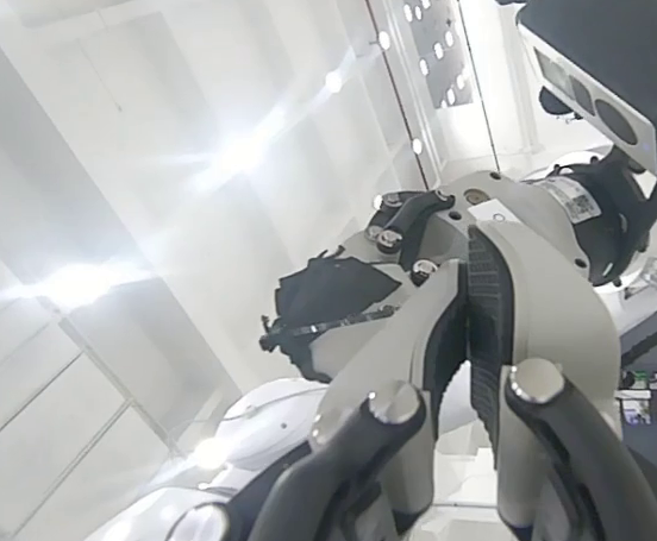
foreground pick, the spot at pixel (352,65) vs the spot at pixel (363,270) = The spot at pixel (363,270)
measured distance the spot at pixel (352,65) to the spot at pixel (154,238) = 3.06 meters
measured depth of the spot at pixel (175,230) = 4.85 meters
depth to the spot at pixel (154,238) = 4.71 meters
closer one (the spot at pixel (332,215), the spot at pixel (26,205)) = The spot at pixel (26,205)
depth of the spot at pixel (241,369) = 5.36 meters
